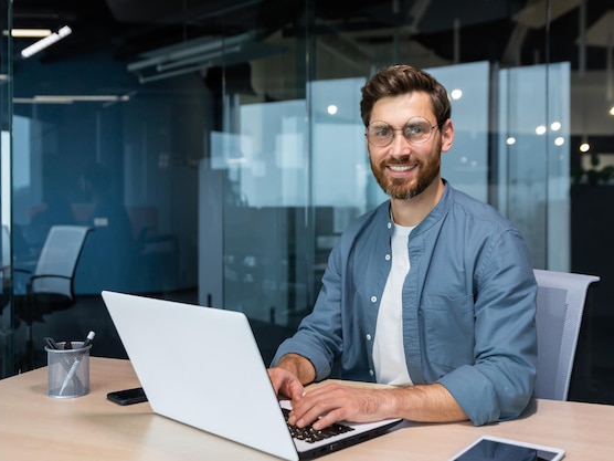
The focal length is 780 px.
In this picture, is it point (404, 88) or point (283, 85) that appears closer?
point (404, 88)

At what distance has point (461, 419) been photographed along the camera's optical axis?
60.3 inches

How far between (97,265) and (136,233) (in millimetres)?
325

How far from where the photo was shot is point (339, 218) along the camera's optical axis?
5.06m

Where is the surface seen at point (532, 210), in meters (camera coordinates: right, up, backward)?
(1.34, 0.12, -4.63)

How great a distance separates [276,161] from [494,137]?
138cm

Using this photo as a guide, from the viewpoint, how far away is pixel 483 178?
4.72m

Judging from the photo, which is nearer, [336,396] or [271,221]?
[336,396]

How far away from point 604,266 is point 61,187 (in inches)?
131

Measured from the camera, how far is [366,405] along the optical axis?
1.48 m

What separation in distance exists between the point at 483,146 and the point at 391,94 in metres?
2.91

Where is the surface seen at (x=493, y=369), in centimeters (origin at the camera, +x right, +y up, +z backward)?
(38, -28, -159)

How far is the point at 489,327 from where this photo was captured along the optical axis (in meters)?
1.68

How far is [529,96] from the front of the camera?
4.56m

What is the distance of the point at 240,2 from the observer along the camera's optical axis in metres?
5.12

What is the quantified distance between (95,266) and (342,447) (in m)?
3.94

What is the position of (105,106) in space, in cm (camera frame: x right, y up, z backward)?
(-129, 79, -494)

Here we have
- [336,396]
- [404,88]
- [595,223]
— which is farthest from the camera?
[595,223]

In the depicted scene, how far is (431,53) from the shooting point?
4841mm

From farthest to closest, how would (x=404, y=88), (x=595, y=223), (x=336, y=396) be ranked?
1. (x=595, y=223)
2. (x=404, y=88)
3. (x=336, y=396)

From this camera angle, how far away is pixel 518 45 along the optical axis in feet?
15.2

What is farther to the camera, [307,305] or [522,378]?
[307,305]

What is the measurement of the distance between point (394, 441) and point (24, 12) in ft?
13.8
